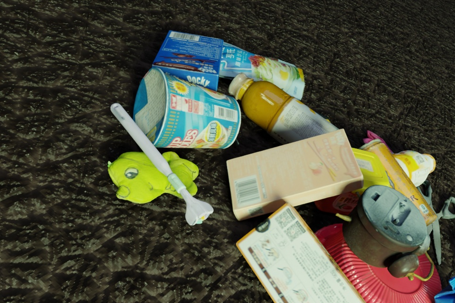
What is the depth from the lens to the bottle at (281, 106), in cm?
64.9
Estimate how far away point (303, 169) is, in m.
0.52
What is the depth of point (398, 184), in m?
0.62
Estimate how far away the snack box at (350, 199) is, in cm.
60.1
